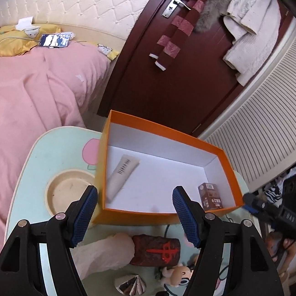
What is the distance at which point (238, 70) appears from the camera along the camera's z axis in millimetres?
606

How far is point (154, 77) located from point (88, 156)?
0.75 m

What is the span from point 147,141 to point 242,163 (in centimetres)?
74.4

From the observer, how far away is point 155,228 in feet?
0.55

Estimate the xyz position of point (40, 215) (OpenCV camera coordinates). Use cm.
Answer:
(-11.7, 7.5, 10.7)

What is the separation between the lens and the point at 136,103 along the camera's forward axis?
928mm

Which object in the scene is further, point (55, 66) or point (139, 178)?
point (55, 66)

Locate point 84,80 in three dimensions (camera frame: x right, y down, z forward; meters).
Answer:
(-0.200, -0.224, 0.386)

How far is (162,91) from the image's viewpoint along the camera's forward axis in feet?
2.80

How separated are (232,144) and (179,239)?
840mm

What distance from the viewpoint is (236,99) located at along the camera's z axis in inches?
32.42

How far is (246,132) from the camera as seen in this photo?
72.3 cm

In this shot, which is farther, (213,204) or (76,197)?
(213,204)

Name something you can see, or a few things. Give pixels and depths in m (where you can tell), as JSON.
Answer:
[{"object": "dark red block", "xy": [155, 250], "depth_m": 0.122}, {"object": "silver cone", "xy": [130, 284]}, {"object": "pale green table", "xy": [53, 159], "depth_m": 0.158}, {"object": "pink bed", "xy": [9, 102]}, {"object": "shallow beige dish", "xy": [66, 191], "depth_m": 0.153}, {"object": "cartoon figurine", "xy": [176, 273]}]

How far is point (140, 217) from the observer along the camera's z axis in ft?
0.39

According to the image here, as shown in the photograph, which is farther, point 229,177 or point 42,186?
point 229,177

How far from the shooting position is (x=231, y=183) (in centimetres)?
23.5

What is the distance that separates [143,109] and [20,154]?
860 mm
